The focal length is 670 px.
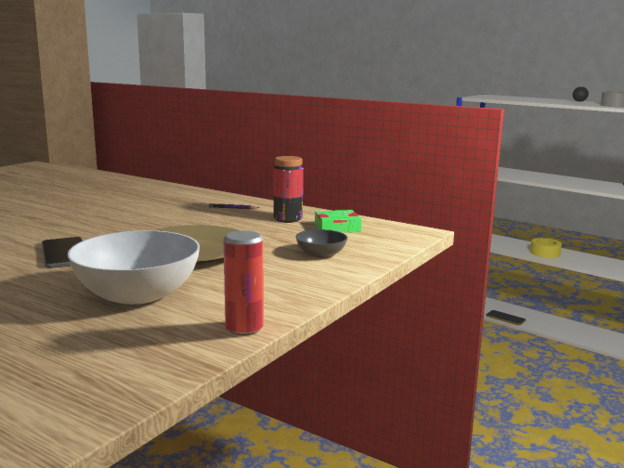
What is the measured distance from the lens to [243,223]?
4.689ft

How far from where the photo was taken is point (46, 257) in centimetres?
116.3

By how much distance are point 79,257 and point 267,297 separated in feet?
0.984

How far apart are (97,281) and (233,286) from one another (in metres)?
0.208

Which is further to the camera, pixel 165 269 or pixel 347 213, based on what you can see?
pixel 347 213

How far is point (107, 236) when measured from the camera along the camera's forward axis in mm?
1077

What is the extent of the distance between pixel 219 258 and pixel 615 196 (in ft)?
5.816

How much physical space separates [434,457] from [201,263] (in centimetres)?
98.3

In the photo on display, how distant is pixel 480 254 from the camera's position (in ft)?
5.227

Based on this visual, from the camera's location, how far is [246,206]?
60.64 inches

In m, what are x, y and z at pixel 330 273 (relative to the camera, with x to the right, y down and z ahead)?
(0.031, 0.067, 1.137)

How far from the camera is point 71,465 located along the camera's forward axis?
62.0 cm

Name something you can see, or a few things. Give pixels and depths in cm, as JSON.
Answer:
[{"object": "can", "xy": [243, 282], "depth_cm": 87.1}, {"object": "bowl", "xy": [134, 256], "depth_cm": 109.5}, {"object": "box", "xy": [338, 221], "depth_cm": 136.3}]

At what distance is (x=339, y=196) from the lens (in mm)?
1770

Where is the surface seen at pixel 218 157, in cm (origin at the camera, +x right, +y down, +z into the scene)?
(-27.7, -22.7, 196.8)

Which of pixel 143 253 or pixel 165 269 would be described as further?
pixel 143 253

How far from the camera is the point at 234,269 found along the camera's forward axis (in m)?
0.868
